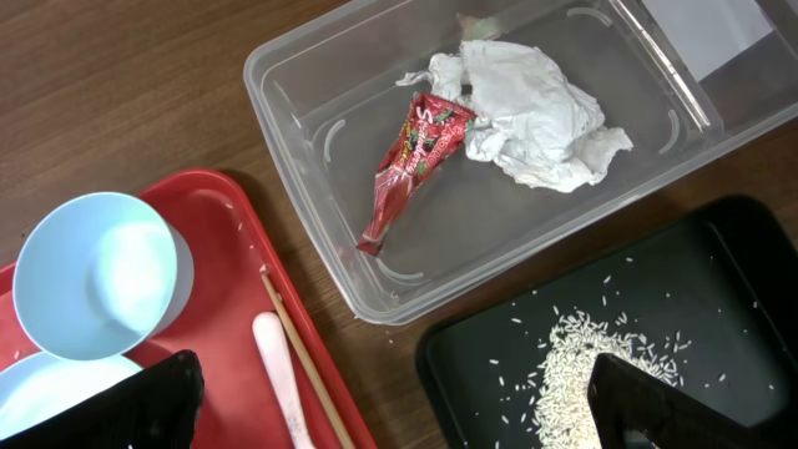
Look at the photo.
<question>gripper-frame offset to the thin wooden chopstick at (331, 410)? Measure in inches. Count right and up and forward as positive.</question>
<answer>(-1.9, -7.0, +5.5)</answer>
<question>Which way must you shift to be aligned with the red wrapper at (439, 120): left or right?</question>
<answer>right</answer>
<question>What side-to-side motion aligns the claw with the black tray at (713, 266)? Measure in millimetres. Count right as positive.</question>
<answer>+246</answer>
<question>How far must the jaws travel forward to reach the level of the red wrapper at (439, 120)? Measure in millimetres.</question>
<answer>250</answer>
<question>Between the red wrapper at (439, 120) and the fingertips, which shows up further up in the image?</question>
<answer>The red wrapper at (439, 120).</answer>
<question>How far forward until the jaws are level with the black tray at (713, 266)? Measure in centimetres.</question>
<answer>19.9</answer>
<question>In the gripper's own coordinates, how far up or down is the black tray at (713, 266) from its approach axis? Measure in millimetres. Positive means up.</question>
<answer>-88</answer>
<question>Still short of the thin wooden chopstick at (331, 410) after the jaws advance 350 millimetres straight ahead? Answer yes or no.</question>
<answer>No.</answer>
